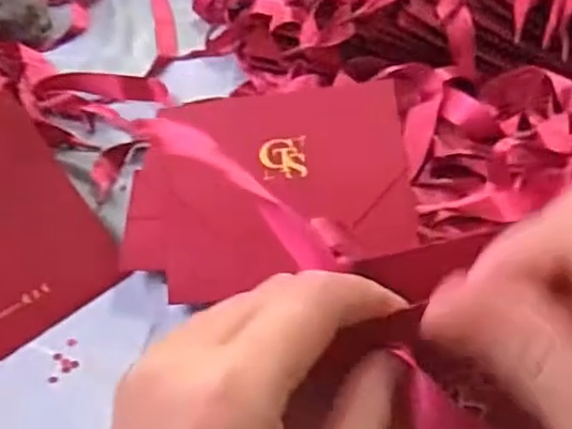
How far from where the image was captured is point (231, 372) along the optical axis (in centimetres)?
16.0

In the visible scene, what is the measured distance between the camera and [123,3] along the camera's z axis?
73.8 cm

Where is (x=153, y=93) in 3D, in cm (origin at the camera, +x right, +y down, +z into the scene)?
(-11.2, -9.8, 56.3)

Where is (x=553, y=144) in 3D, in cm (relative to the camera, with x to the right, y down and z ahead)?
(16.7, -4.2, 44.6)

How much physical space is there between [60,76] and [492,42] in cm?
35.8

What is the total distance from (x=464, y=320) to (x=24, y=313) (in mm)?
295

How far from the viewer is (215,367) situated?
0.16 meters

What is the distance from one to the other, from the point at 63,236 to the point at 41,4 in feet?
1.23

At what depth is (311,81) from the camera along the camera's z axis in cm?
53.9

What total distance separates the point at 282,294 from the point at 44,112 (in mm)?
449

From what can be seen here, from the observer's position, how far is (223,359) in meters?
0.16

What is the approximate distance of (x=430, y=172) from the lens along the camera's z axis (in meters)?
0.47

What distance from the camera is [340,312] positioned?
7.21 inches

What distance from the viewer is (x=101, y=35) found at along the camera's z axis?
2.239ft

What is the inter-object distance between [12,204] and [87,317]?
0.08 meters

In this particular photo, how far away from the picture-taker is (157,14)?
2.354 feet

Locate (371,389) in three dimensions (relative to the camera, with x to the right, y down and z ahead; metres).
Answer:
(0.024, 0.052, 0.194)
